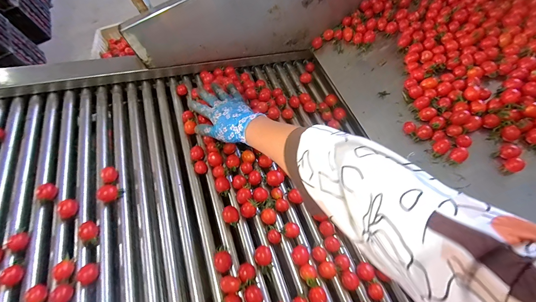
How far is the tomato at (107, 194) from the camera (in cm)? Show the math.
Opposite edges: (96, 193), (118, 193)
Physical size: about 3.9 cm
Size in pixels = 118 - 96 = 22 px
Focal length: about 250 px
Depth = focal length * physical size / size in pixels = 250 * 3.9 / 22 = 44.3 cm
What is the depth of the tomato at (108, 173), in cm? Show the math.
Opposite edges: (100, 175), (118, 175)
Physical size: about 3.3 cm
Size in pixels = 118 - 100 = 18 px
Depth = focal length * physical size / size in pixels = 250 * 3.3 / 18 = 45.8 cm
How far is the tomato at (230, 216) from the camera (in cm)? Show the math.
Opposite edges: (230, 205), (230, 225)
Physical size: about 3.6 cm
Size in pixels = 225 - 205 = 20 px
Depth = focal length * physical size / size in pixels = 250 * 3.6 / 20 = 45.0 cm
